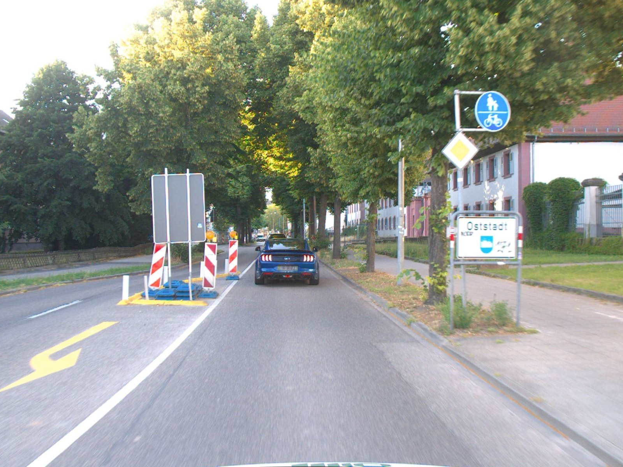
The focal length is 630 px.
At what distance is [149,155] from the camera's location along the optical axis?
31212 millimetres

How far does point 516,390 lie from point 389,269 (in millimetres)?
17086

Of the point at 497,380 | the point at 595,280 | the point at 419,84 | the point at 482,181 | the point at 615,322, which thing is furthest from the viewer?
the point at 482,181

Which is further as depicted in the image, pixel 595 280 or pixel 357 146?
pixel 357 146

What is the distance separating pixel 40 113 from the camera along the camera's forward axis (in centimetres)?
4027

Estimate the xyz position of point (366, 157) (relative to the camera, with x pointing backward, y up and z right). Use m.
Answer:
(-20.58, 2.36, 1.79)

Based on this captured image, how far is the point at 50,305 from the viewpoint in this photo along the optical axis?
44.1ft

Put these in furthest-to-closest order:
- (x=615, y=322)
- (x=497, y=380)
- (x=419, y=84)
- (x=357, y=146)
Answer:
(x=357, y=146), (x=419, y=84), (x=615, y=322), (x=497, y=380)

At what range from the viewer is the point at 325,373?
6.98 metres

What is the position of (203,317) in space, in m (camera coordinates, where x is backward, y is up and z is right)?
(-11.40, -1.45, -1.96)

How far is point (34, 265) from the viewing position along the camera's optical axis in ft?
81.5

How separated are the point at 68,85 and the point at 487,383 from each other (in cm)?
4239

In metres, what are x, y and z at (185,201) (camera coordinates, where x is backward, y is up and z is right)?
(-15.48, 0.75, -3.10)

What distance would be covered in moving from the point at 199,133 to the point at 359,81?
73.7 ft

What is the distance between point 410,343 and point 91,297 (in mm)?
9046

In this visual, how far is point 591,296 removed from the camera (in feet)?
41.7

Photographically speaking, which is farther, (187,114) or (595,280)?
(187,114)

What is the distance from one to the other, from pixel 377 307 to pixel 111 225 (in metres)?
33.3

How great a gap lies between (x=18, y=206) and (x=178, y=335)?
110 ft

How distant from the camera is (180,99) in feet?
99.0

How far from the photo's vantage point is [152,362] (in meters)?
7.53

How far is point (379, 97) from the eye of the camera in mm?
11331

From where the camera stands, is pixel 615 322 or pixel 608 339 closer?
pixel 608 339
